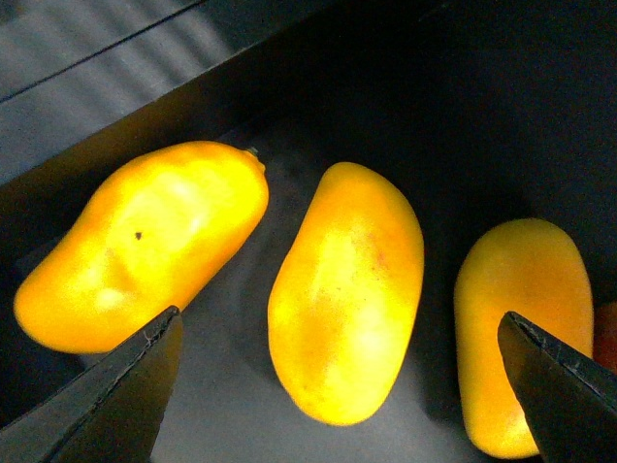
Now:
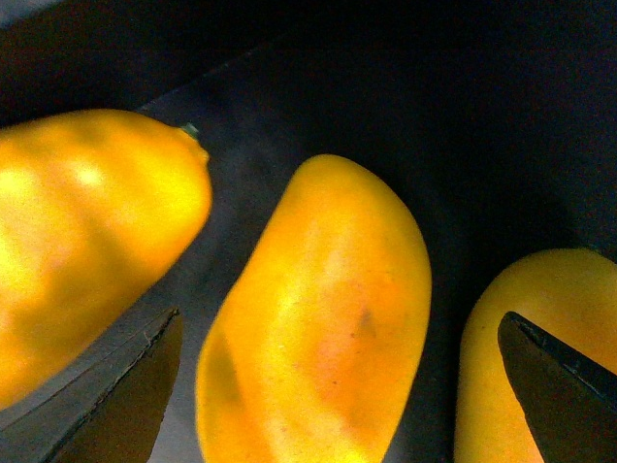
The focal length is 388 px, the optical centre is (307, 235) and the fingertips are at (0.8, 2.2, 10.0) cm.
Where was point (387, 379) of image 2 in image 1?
[398, 297]
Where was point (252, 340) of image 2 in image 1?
[307, 277]
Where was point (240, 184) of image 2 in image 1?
[284, 187]
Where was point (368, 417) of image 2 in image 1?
[388, 320]
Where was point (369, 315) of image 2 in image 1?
[382, 255]
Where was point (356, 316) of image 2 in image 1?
[374, 256]
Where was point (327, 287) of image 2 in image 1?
[354, 238]
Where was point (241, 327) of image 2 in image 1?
[298, 271]
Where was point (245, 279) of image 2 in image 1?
[298, 242]
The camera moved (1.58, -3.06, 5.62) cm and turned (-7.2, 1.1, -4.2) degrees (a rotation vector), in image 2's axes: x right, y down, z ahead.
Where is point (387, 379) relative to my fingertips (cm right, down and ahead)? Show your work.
Match in image 1: (398, 297)
Lens distortion: small
Corrected for the turn = (398, 297) rotated by (7.2, -1.1, 4.2) degrees = (386, 254)
Parallax in y = 254 − 379 = -125 px
Pixels from centre = 254 − 235 = 19 px
Depth = (focal length × move down − pixels from centre × move ahead) ÷ parallax = (388 × (-3.06) − 19 × 5.62) ÷ (-125) = (-1187.28 − 106.78) ÷ (-125) = -1294.06 ÷ (-125) = 10.4 cm
Right of the camera = (x − centre x) × depth ÷ focal length = (387 − 307) × 10.4 ÷ 388 = 2.1 cm
Down from the camera = (y − centre y) × depth ÷ focal length = (379 − 235) × 10.4 ÷ 388 = 3.9 cm
Offset = (right, down, depth) − fingertips = (2.1, 3.9, 10.4) − (0.8, 2.2, 10.0) = (1.3, 1.7, 0.4) cm
If I closed now, would that point be between the fingertips? maybe
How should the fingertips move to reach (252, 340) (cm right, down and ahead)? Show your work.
Match in image 1: (307, 277)
Lens distortion: small
Corrected for the turn = (307, 277) rotated by (7.2, -1.1, 4.2) degrees = (298, 228)
Parallax in y = 228 − 340 = -112 px
Pixels from centre = 228 − 235 = -7 px
Depth = (focal length × move down − pixels from centre × move ahead) ÷ parallax = (388 × (-3.06) − (-7) × 5.62) ÷ (-112) = (-1187.28 − (-39.34)) ÷ (-112) = -1147.94 ÷ (-112) = 10.2 cm
Right of the camera = (x − centre x) × depth ÷ focal length = (252 − 307) × 10.2 ÷ 388 = -1.4 cm
Down from the camera = (y − centre y) × depth ÷ focal length = (340 − 235) × 10.2 ÷ 388 = 2.8 cm
Offset = (right, down, depth) − fingertips = (-1.4, 2.8, 10.2) − (0.8, 2.2, 10.0) = (-2.2, 0.6, 0.2) cm
If I closed now, would that point be between the fingertips? maybe
